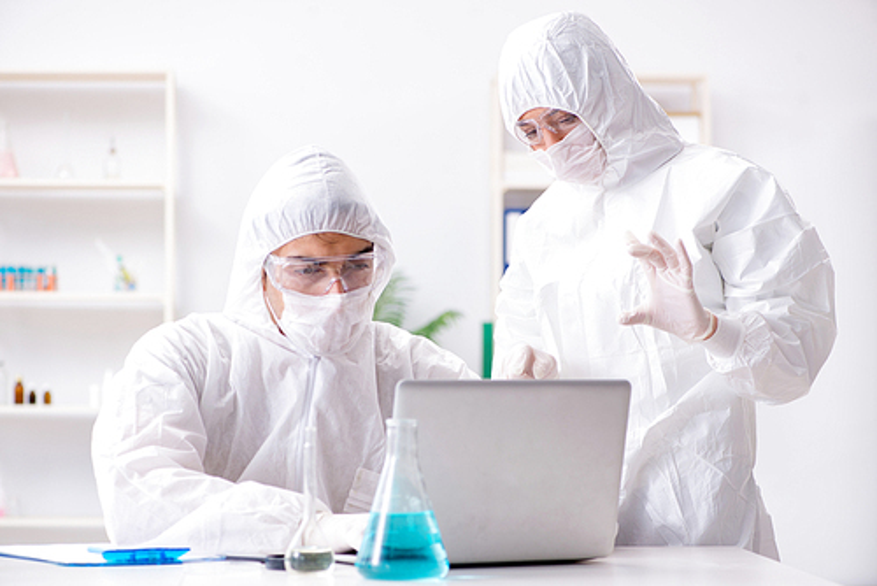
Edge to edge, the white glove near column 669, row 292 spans 0.1 meters.
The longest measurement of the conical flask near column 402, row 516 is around 0.2 meters.
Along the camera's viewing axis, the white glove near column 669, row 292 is 1.8 meters out.
